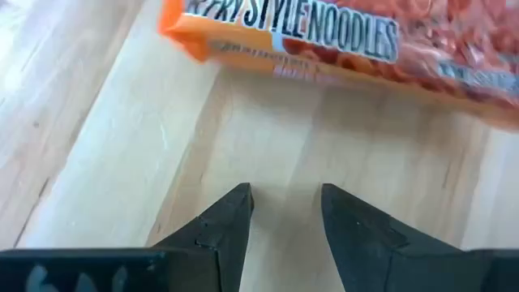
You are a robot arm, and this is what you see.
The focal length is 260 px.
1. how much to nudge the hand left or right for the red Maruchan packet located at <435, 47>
right: 4.9 cm
